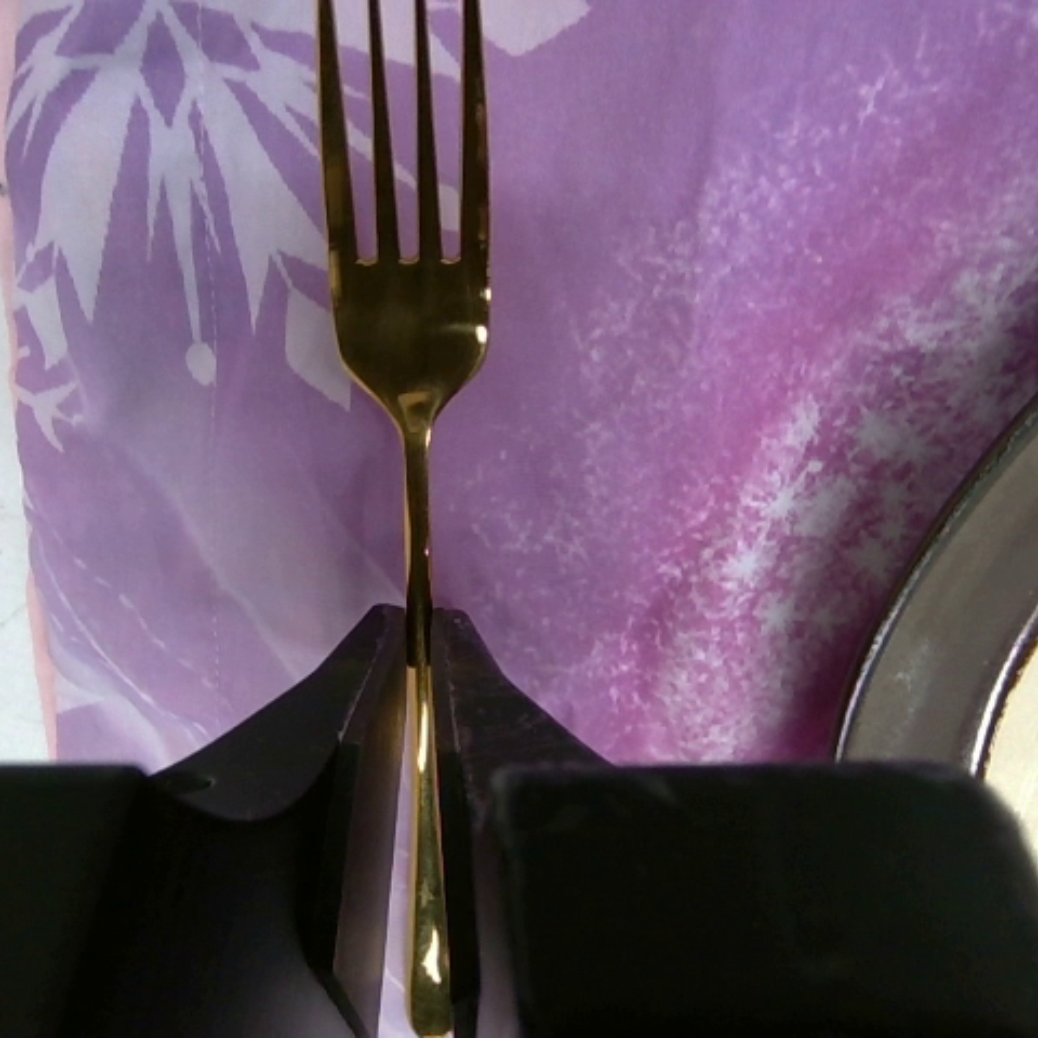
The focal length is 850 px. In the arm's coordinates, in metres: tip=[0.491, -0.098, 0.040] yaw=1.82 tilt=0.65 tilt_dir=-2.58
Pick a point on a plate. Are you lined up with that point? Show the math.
Plate: at (1015, 628)
Where the gripper would land if lowered straight down: (414, 623)
Offset right in the image: about 0.092 m
Offset up in the image: about 0.010 m
Image right, in the arm's axes = (cos(yaw), sin(yaw)) = (cos(1.82), sin(1.82)) = (-0.247, 0.969)
Image up, in the arm's axes = (-sin(yaw), cos(yaw)) = (-0.969, -0.247)
Move = offset right * image right + offset up * image up = 0.092 * (-0.247, 0.969) + 0.010 * (-0.969, -0.247) = (-0.032, 0.087) m
Goal = tip + move = (0.491, -0.098) + (-0.032, 0.087) = (0.459, -0.011) m
Length of the move = sqrt((-0.032)^2 + 0.087^2) = 0.093 m
Lined up (within 0.02 m)? 0.093 >= 0.02, so no
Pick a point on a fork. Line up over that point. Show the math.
Fork: at (409, 325)
Where the gripper would land if lowered straight down: (414, 623)
Offset right in the image: about 0.002 m
Offset up in the image: about 0.051 m
Image right, in the arm's axes = (cos(yaw), sin(yaw)) = (cos(1.82), sin(1.82)) = (-0.247, 0.969)
Image up, in the arm's axes = (-sin(yaw), cos(yaw)) = (-0.969, -0.247)
Move = offset right * image right + offset up * image up = 0.002 * (-0.247, 0.969) + 0.051 * (-0.969, -0.247) = (-0.050, -0.011) m
Goal = tip + move = (0.491, -0.098) + (-0.050, -0.011) = (0.441, -0.109) m
Length of the move = sqrt((-0.050)^2 + (-0.011)^2) = 0.051 m
Lined up before moving (within 0.02 m)? 0.051 >= 0.02, so no
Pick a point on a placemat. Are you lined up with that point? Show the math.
Placemat: at (680, 390)
Where the gripper would land if lowered straight down: (414, 623)
Offset right in the image: about 0.043 m
Offset up in the image: about 0.042 m
Image right, in the arm's axes = (cos(yaw), sin(yaw)) = (cos(1.82), sin(1.82)) = (-0.247, 0.969)
Image up, in the arm's axes = (-sin(yaw), cos(yaw)) = (-0.969, -0.247)
Move = offset right * image right + offset up * image up = 0.043 * (-0.247, 0.969) + 0.042 * (-0.969, -0.247) = (-0.051, 0.031) m
Goal = tip + move = (0.491, -0.098) + (-0.051, 0.031) = (0.440, -0.067) m
Length of the move = sqrt((-0.051)^2 + 0.031^2) = 0.060 m
Lined up (within 0.02 m)? 0.060 >= 0.02, so no
